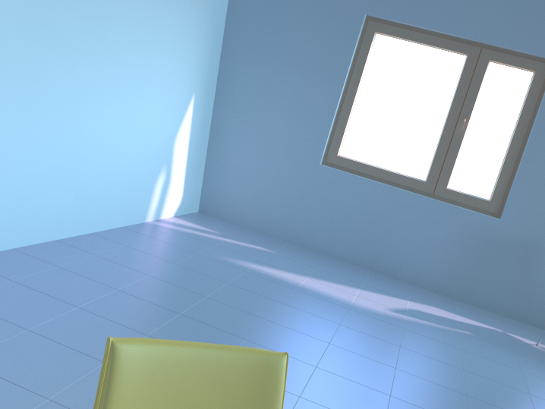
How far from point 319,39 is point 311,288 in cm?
218

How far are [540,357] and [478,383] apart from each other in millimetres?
1118

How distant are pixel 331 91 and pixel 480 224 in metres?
1.58

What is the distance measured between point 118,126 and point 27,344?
6.29 ft

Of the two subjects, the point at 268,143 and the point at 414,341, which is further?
the point at 268,143

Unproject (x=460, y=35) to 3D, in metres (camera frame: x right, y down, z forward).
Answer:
(1.45, -1.31, 5.27)

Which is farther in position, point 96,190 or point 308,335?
point 96,190

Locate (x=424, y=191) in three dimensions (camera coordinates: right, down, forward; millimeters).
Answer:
(1222, -105, 5494)

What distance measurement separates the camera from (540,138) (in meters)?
5.21

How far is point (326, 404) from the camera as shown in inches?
110

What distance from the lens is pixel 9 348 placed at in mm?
2428

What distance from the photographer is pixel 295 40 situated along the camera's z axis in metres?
5.58

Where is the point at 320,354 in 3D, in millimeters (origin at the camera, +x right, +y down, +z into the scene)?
(235, 738, 3337)

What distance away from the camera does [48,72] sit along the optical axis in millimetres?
3318

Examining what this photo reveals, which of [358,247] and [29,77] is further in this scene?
[358,247]

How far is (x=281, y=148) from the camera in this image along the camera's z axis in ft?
18.7

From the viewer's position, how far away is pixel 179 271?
4001mm

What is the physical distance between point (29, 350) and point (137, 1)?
7.93 feet

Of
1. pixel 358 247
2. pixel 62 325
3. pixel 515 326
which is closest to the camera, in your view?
pixel 62 325

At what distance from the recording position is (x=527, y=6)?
16.9ft

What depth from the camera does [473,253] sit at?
540cm

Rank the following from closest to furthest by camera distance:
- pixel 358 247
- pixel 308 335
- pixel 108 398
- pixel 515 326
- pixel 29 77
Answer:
pixel 108 398 → pixel 29 77 → pixel 308 335 → pixel 515 326 → pixel 358 247

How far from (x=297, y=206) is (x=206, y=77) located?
51.8 inches
